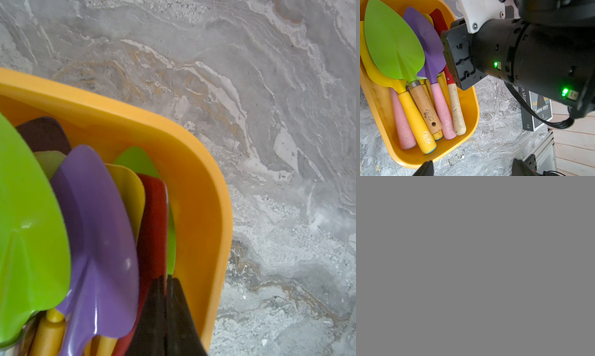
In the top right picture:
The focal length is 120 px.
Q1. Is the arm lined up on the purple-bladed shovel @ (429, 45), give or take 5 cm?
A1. No.

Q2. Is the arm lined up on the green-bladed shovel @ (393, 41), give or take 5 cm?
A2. No.

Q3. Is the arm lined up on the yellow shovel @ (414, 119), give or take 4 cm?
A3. No.

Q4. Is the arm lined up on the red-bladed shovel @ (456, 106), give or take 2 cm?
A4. No.

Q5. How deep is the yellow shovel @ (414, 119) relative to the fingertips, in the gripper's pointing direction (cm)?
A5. Approximately 9 cm.

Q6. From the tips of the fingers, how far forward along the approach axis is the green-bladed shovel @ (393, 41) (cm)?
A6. Approximately 12 cm.

